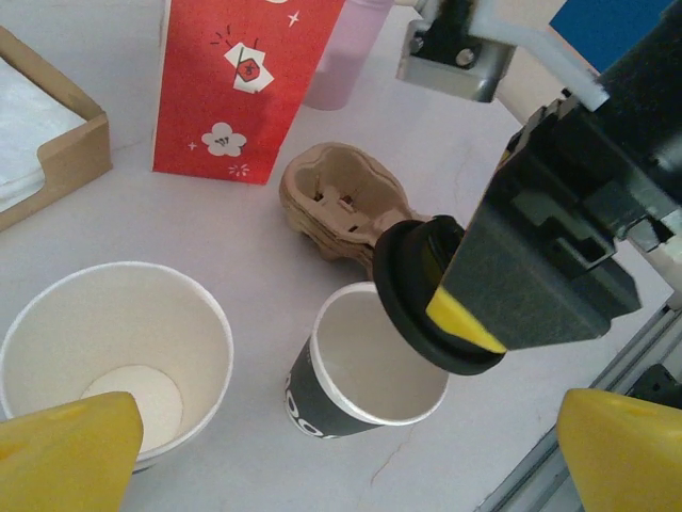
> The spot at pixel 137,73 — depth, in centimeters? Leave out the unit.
44.2
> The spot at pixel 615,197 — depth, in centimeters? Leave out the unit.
12.6
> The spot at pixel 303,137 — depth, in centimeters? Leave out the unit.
49.0
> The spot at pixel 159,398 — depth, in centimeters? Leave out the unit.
28.2
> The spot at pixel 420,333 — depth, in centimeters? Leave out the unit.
18.9
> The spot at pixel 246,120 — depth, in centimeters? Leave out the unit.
34.8
